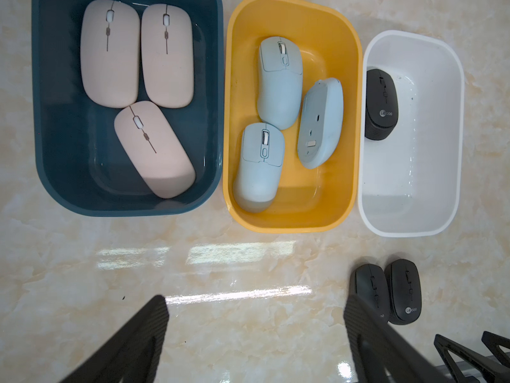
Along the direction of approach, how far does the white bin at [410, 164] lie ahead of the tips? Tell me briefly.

Estimated 27.1 cm.

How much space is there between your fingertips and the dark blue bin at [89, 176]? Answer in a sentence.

That's about 25.4 cm.

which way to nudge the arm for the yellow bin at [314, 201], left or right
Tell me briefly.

Easy: right.

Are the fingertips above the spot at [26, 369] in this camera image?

Yes.

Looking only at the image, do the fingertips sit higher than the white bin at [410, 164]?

No.

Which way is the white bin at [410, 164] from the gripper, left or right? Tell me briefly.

Right.

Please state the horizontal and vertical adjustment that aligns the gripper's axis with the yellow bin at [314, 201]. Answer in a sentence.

You'd move 8.3 cm right and 7.2 cm down.

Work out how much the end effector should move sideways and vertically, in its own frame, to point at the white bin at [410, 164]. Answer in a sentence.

It's 25.3 cm right and 4.0 cm down in the gripper's frame.

